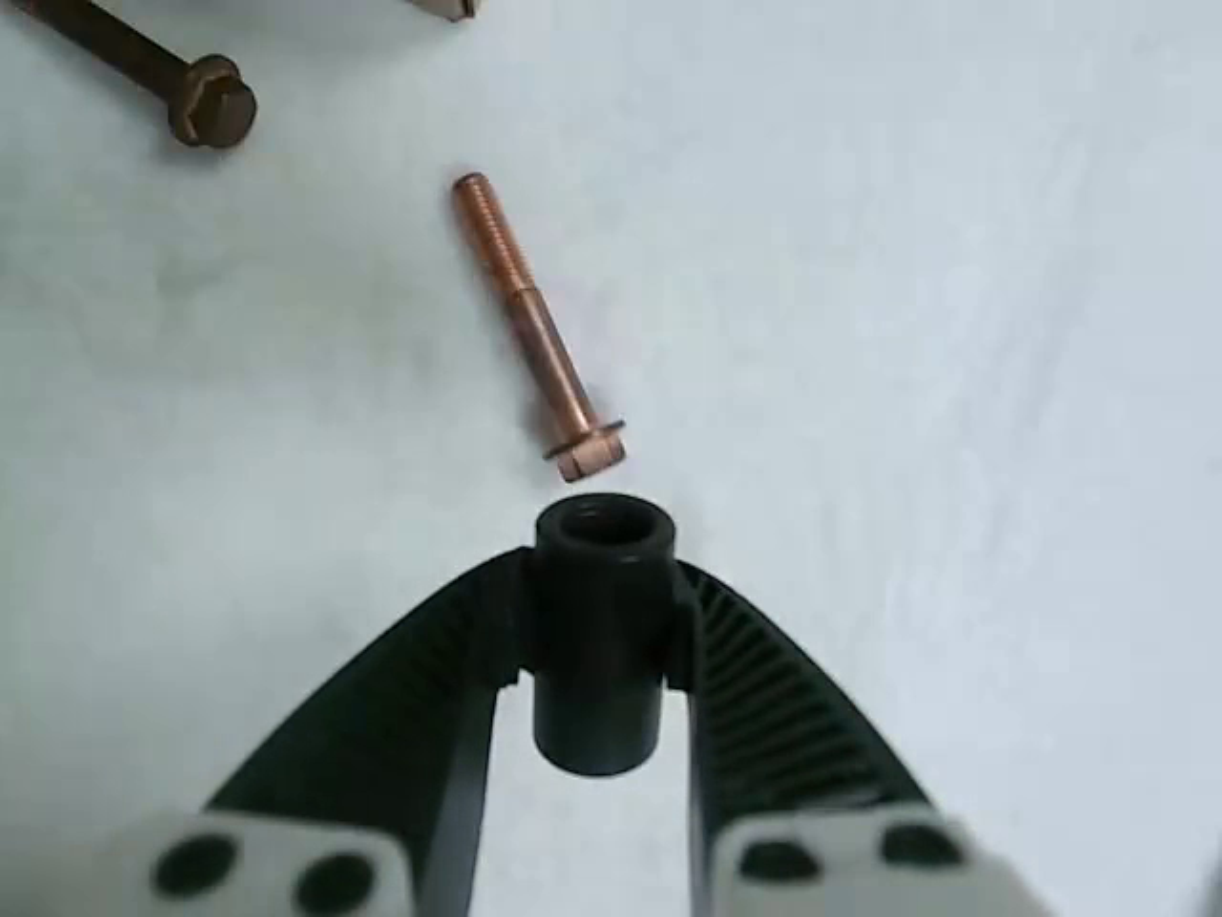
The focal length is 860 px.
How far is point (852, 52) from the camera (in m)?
0.202
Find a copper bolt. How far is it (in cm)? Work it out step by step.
Location: (592, 447)
Opposite edges: (458, 212), (600, 468)
Size in the image = √((600 - 458)² + (468 - 212)²) = 293 px
Physical size ≈ 6.5 cm
Distance = focal length · physical size / size in the image = 860 · 6.5 / 293 = 19.1 cm
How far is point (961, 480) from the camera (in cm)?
21.0
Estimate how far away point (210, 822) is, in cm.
7.7
